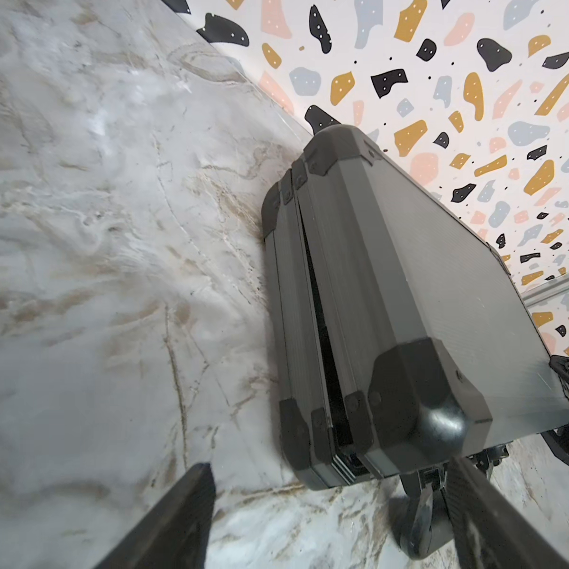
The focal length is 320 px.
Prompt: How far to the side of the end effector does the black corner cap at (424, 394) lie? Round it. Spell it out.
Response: Right by four centimetres

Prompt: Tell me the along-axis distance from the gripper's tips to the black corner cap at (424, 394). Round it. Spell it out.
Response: Four centimetres

